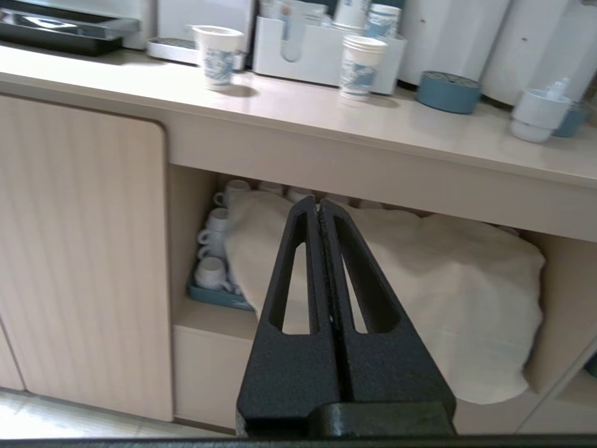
Question: Do you know how wide the cup seen at (364,48) is in meters? Format: JSON
Answer: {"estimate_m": 0.063}

Question: From end to end, how long is the cup seen at (364,48) in meters? Format: JSON
Answer: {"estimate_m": 0.105}

Question: What's the distance from my viewpoint to the cup seen at (364,48) in meters? Format: JSON
Answer: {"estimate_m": 0.701}

